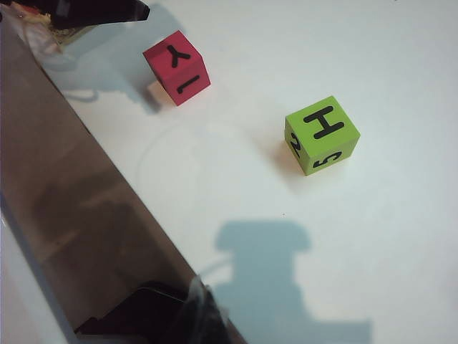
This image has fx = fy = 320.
Input: When adding a border on one side to centre the green block located at (322, 136), which side is left without a border, right or left?
[A] left
[B] right
Output: [A]
Input: Using top-left origin pixel coordinates, which of the green block located at (322, 136) or the red block located at (175, 62) has the maximum vertical coordinate?
[A] the red block
[B] the green block
Output: [B]
Input: Would pushing the green block located at (322, 136) to the right, as seen from the camera, move it toward the red block located at (175, 62)?
[A] no
[B] yes
Output: [A]
